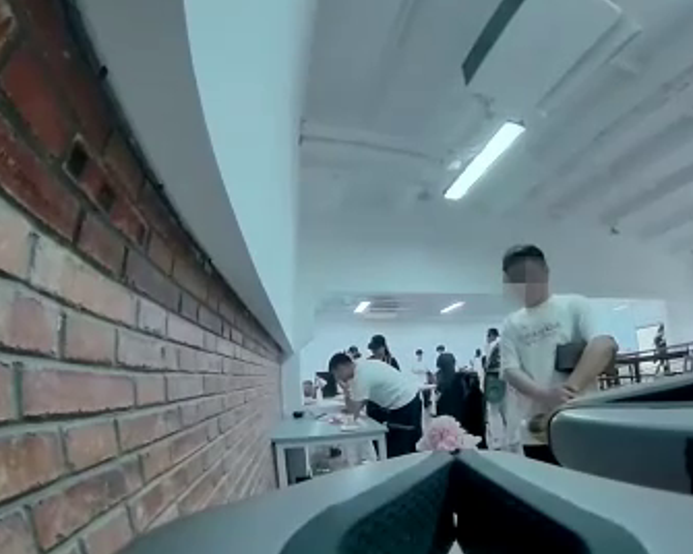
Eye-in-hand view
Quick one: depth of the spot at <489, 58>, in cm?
about 142.7 cm

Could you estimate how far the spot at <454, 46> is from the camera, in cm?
about 174.5 cm

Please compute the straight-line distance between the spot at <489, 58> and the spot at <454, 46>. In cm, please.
about 45.3 cm

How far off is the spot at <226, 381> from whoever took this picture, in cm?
about 100.1 cm

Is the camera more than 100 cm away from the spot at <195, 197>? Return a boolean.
false

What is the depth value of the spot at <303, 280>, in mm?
about 3515 mm

